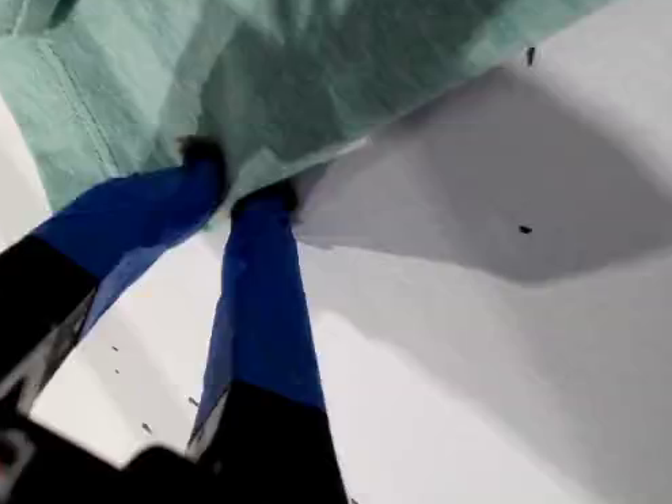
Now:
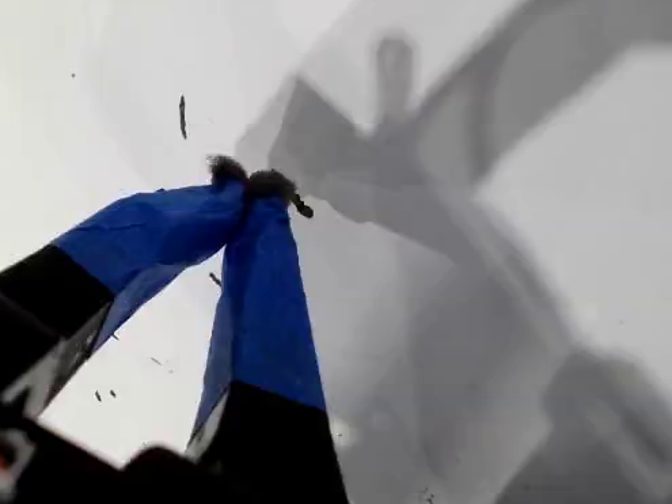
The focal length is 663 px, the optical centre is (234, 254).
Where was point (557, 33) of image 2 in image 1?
out of view
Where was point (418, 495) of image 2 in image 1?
out of view
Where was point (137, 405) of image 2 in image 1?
out of view
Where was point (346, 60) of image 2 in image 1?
out of view
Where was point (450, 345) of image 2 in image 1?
out of view
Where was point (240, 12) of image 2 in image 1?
out of view
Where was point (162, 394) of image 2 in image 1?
out of view
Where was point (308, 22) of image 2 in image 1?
out of view
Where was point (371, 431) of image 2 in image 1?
out of view
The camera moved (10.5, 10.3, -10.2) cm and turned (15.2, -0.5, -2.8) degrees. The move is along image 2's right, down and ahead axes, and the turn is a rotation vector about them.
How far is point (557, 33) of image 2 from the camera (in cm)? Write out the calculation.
Match in image 1: out of view, so can't triangulate
Estimated depth: about 12.1 cm
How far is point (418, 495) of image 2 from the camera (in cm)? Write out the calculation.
Match in image 1: out of view, so can't triangulate
Estimated depth: about 17.1 cm
